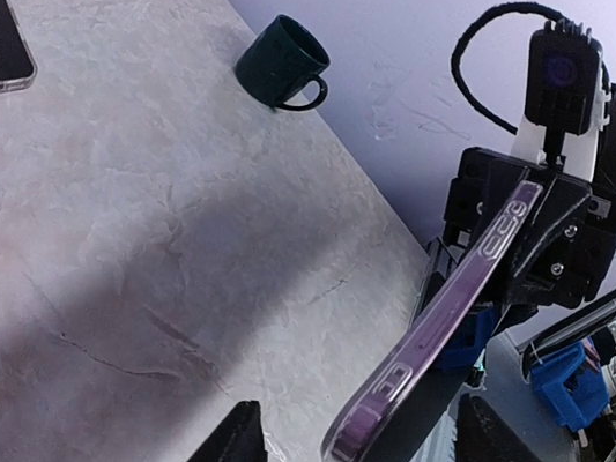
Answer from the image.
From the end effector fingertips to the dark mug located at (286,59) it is 41.6 cm.
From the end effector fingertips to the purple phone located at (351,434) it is 0.9 cm.
